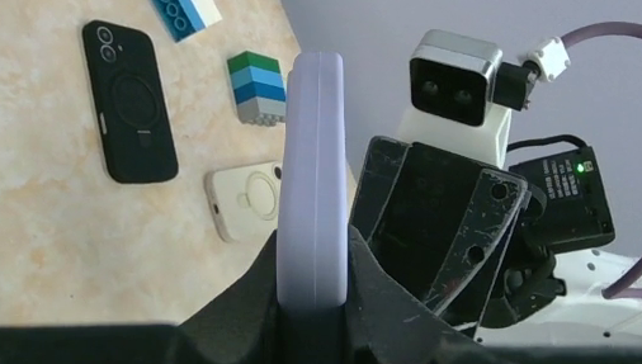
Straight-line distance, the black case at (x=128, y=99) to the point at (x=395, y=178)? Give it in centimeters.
30.8cm
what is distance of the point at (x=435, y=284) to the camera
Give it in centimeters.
25.9cm
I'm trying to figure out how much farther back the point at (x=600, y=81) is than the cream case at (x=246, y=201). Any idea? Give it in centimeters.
12.4cm
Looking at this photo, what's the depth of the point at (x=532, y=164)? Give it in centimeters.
35.1cm
